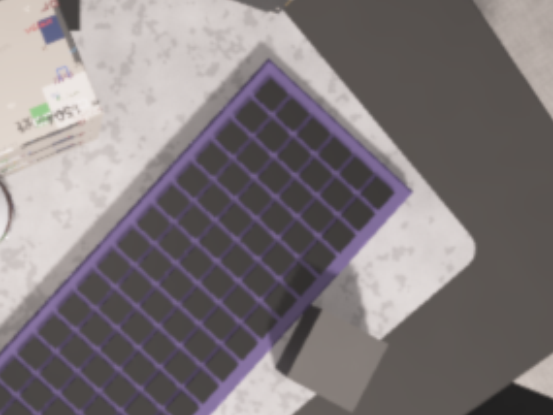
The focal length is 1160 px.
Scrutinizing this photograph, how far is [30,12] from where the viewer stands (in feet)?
1.802

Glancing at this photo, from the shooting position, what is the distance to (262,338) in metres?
0.758

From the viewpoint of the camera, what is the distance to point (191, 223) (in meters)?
0.751

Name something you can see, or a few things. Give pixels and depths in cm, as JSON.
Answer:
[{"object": "box", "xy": [14, 82], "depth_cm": 54.8}]

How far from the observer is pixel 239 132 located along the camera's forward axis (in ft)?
2.481

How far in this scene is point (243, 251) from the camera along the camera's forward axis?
2.482 ft

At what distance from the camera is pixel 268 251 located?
2.501ft

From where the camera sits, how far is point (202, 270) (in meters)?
0.752
